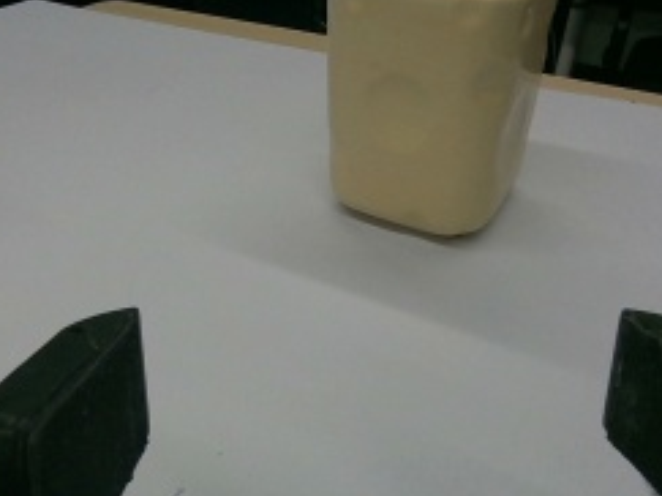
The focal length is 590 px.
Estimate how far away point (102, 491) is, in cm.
7.9
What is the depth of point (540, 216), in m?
0.302
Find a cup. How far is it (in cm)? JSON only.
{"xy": [437, 36], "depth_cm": 22.3}
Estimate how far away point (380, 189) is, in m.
0.279
